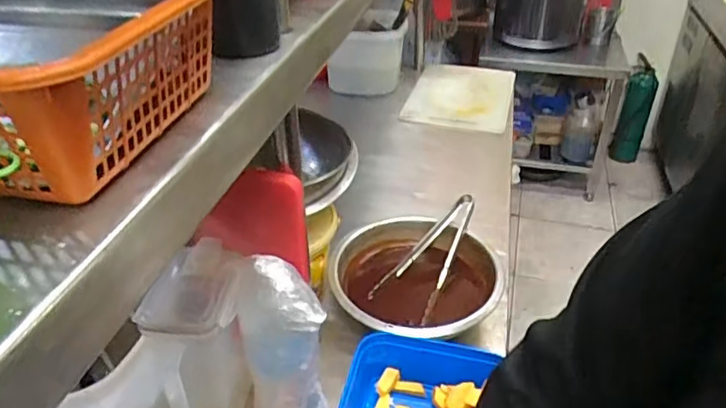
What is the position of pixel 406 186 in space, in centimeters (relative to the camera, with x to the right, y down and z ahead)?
(8.9, -3.5, 117.8)

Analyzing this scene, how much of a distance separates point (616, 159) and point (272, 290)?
7.224 ft

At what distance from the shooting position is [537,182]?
7.864 ft

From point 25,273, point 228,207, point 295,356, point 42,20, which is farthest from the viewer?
point 228,207

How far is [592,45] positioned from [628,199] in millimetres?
635

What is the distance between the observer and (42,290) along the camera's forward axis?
0.264m

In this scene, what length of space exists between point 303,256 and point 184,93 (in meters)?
0.352

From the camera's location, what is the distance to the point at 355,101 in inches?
61.73

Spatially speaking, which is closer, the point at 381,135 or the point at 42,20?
the point at 42,20

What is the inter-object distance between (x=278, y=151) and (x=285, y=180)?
0.035m

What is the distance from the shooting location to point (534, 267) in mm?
2080

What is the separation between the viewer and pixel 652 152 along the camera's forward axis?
2351mm

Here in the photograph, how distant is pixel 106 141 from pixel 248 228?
371 mm

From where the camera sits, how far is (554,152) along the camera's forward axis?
2360 millimetres

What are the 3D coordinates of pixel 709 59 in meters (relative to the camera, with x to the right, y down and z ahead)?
(1.248, -0.519, 2.083)

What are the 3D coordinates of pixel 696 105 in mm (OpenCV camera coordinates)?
(1246, -368, 2162)

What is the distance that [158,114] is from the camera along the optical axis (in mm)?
367

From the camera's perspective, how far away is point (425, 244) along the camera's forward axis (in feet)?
3.009

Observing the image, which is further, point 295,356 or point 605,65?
point 605,65

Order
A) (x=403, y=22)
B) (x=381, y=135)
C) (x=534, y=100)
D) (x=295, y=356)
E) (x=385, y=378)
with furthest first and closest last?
(x=534, y=100)
(x=403, y=22)
(x=381, y=135)
(x=385, y=378)
(x=295, y=356)

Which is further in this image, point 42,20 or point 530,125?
point 530,125

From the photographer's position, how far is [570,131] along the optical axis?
230.2 cm

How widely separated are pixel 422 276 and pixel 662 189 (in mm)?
1867
